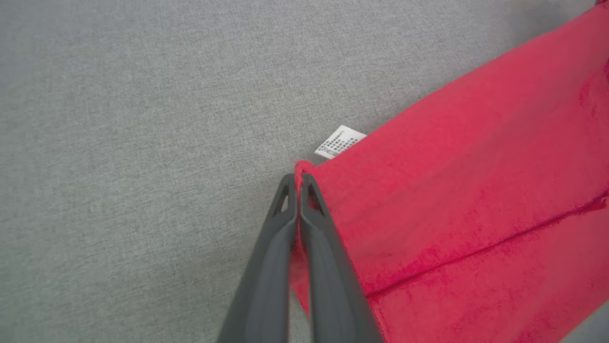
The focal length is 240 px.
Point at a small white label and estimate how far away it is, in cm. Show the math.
Location: (338, 142)
Opposite edges: (317, 154), (355, 130)
Size in pixels = √((355 - 317)² + (154 - 130)²) = 45 px
Physical size ≈ 3.4 cm
Depth = focal length · physical size / size in pixels = 240 · 3.4 / 45 = 18.1 cm
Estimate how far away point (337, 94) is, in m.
0.186
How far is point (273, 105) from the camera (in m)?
0.179
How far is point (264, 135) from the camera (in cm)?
17.2
